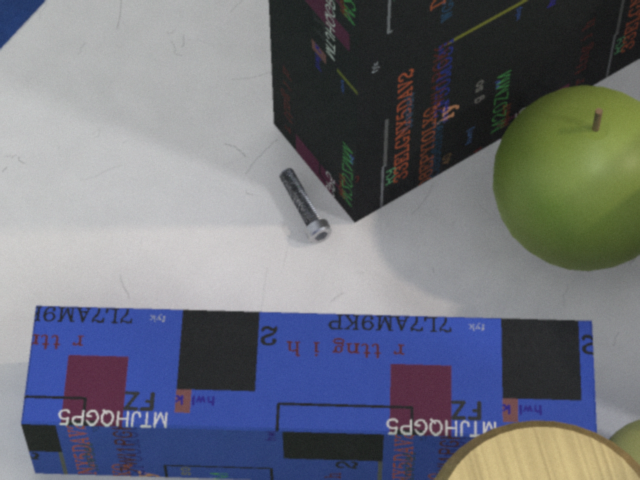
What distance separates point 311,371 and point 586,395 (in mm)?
89

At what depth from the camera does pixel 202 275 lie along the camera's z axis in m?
0.71

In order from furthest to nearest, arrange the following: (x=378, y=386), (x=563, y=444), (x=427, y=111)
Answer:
(x=427, y=111)
(x=378, y=386)
(x=563, y=444)

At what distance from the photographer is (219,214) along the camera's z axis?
72.5cm

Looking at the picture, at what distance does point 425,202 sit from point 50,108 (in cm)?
14.7

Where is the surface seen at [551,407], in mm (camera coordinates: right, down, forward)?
(74, 54, 640)

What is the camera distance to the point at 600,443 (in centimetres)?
54.0

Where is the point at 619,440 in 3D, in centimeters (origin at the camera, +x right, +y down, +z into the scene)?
(9.6, 6.4, 63.7)

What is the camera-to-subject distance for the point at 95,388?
64.4cm

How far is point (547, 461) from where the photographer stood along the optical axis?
0.54 metres

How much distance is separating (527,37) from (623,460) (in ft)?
0.68

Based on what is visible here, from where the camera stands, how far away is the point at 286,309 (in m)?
0.70

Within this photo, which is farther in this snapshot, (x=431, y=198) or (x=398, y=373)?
(x=431, y=198)

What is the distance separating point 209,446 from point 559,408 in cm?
11.4

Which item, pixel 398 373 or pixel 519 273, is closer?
pixel 398 373

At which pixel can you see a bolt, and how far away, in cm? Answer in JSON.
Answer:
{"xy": [305, 208], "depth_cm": 71.8}

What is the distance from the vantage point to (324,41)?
65.7 centimetres

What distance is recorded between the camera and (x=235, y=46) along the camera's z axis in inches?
30.17
